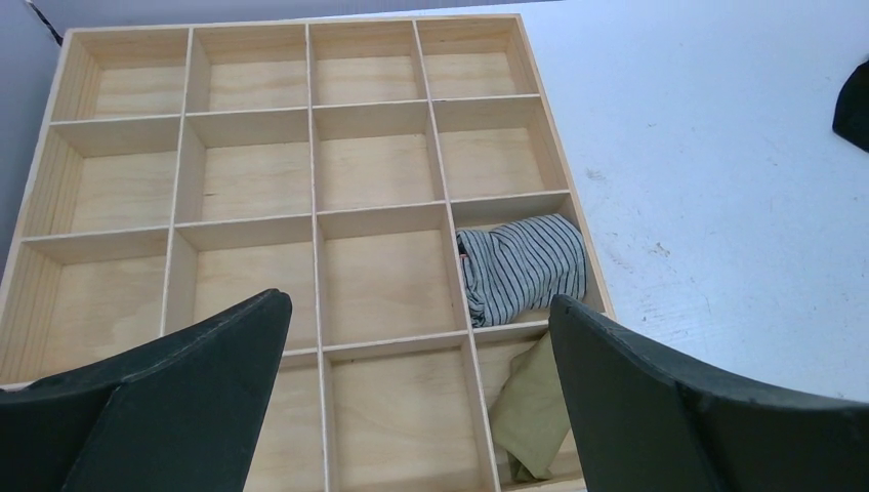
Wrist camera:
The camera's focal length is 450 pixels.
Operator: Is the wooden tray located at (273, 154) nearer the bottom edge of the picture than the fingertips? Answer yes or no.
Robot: no
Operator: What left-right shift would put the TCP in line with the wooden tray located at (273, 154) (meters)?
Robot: 0.153 meters to the left
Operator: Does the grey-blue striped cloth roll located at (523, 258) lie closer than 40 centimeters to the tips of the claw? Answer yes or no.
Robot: yes
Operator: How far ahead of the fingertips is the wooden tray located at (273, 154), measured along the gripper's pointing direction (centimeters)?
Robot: 26.2 centimeters
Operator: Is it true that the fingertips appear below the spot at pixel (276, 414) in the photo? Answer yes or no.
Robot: no
